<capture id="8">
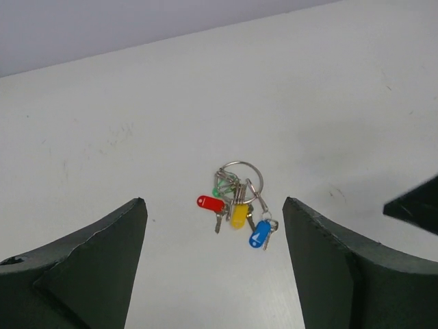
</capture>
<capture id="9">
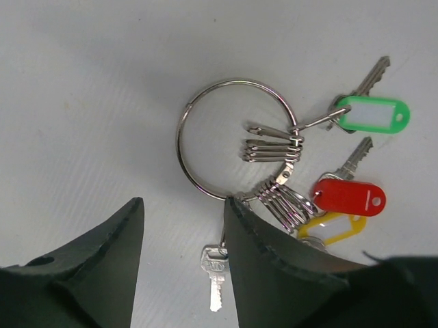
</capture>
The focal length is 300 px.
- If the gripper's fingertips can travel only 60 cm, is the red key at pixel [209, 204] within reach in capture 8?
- Yes
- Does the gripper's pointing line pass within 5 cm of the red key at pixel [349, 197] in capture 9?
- No
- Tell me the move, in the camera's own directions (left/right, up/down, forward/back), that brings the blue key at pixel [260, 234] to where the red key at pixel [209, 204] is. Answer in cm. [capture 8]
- Left 8 cm, up 4 cm, forward 3 cm
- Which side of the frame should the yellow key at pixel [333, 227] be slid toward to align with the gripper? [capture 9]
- Left
